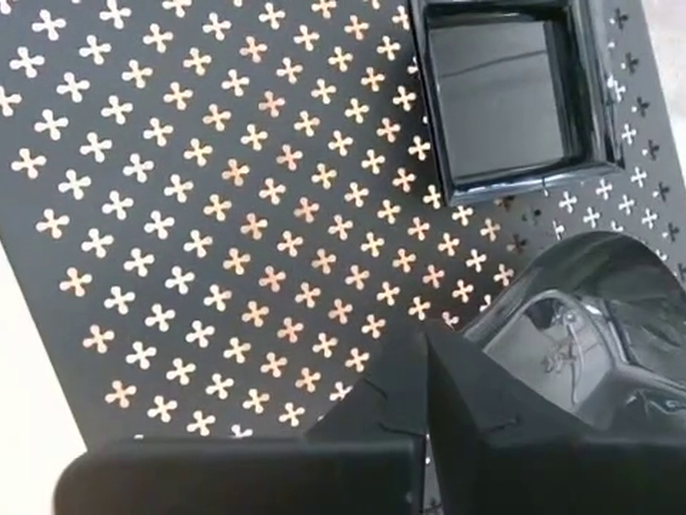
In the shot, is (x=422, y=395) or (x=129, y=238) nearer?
(x=422, y=395)

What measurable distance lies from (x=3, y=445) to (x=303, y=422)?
77 millimetres

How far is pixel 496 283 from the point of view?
152 millimetres

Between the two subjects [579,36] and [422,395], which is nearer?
[422,395]

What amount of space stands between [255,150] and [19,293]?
71 millimetres

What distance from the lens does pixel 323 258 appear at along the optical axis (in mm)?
140

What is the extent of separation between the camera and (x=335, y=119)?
0.139 metres

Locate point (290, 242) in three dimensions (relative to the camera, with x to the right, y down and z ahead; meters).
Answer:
(-0.015, -0.004, 0.137)

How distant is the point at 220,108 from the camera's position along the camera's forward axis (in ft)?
0.435

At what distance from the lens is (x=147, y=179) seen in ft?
0.423

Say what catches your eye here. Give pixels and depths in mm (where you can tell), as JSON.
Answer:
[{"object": "square plate", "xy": [506, 93], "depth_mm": 146}, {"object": "rounded plate", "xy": [613, 336]}]

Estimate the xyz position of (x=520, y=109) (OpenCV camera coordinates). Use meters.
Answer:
(0.058, -0.048, 0.147)

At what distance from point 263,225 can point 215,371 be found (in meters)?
0.043

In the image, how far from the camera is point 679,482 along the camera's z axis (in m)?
0.033

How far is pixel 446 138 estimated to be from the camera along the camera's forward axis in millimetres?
142

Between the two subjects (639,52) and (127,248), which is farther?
(639,52)

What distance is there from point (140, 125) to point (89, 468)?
0.364 feet

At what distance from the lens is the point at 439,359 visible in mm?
82
